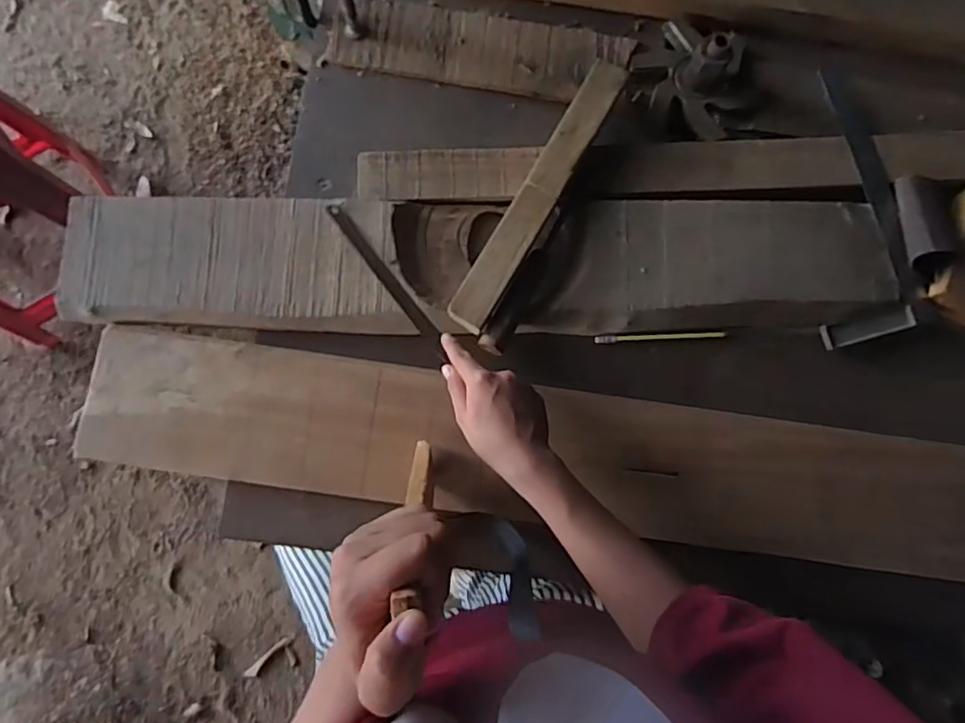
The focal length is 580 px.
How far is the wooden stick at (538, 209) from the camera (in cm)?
57.9
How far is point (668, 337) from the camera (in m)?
0.603
